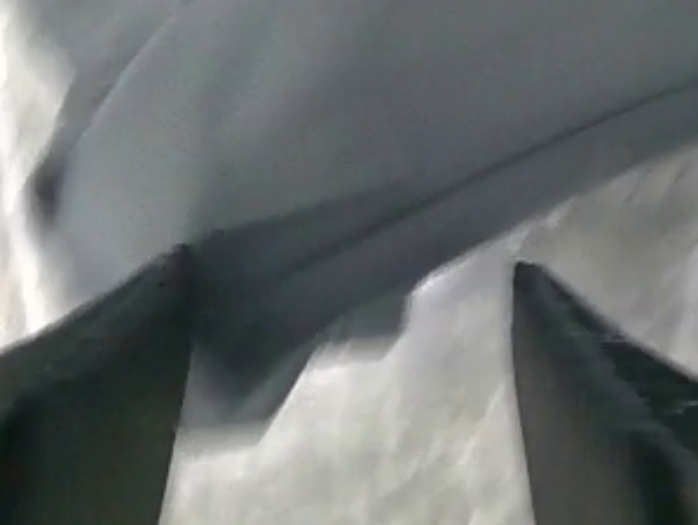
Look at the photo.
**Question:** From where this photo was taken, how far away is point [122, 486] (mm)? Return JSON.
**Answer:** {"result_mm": 116}

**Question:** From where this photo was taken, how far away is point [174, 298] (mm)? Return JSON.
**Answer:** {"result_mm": 137}

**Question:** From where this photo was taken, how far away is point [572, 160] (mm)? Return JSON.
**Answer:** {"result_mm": 192}

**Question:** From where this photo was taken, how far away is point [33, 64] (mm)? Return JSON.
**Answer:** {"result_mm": 238}

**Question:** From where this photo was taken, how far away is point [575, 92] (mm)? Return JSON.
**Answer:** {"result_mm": 185}

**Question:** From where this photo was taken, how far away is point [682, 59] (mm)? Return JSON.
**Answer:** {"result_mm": 183}

